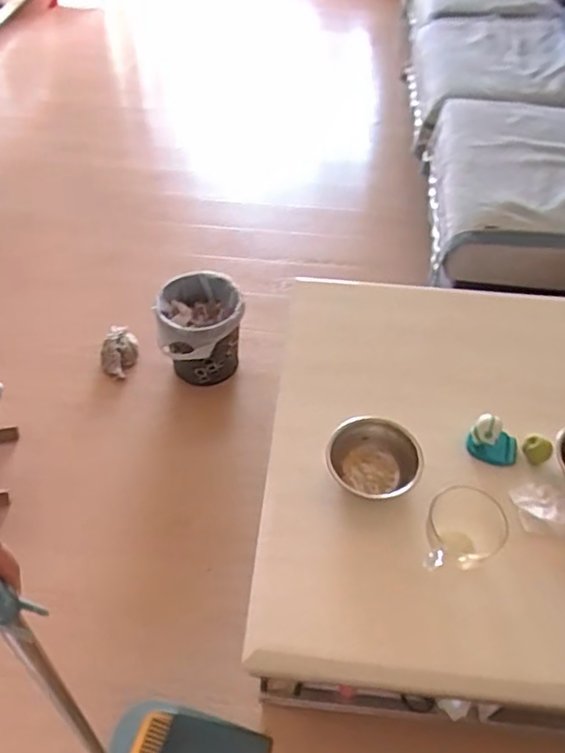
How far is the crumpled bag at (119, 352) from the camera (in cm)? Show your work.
Opposite edges: (119, 326), (119, 379)
Actual size ~ 15.4 cm
Size in pixels = 379 - 326 = 53 px
Focal length ~ 600 px
Distance = focal length * actual size / size in pixels = 600 * 15.4 / 53 = 174.3 cm
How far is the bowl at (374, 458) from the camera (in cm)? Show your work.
Opposite edges: (325, 458), (423, 458)
Actual size ~ 15.7 cm
Size in pixels = 423 - 325 = 98 px
Distance = focal length * actual size / size in pixels = 600 * 15.7 / 98 = 96.1 cm
